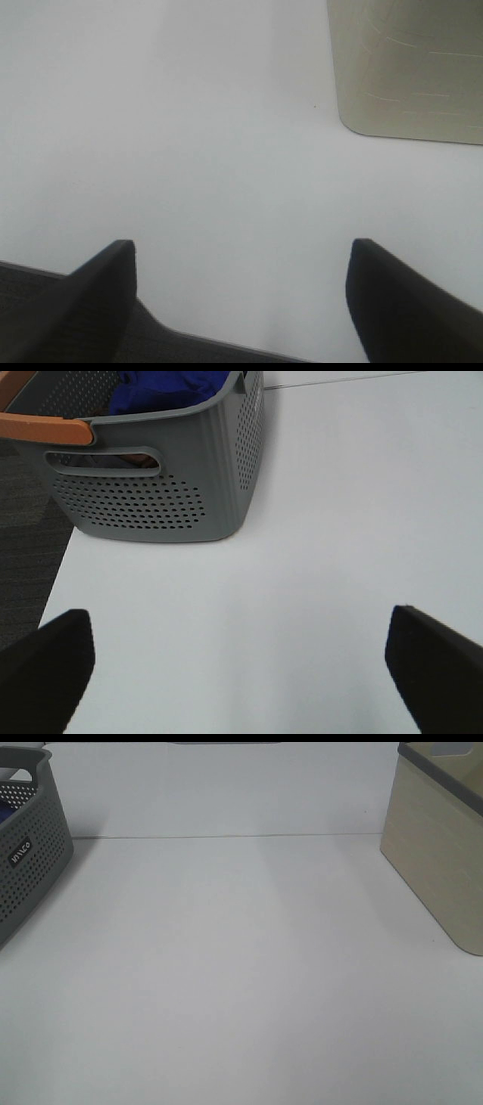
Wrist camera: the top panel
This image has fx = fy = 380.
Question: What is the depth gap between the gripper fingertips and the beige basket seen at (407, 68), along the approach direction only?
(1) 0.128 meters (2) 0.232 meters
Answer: 2

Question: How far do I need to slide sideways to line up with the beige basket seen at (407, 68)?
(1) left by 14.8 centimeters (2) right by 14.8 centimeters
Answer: 2

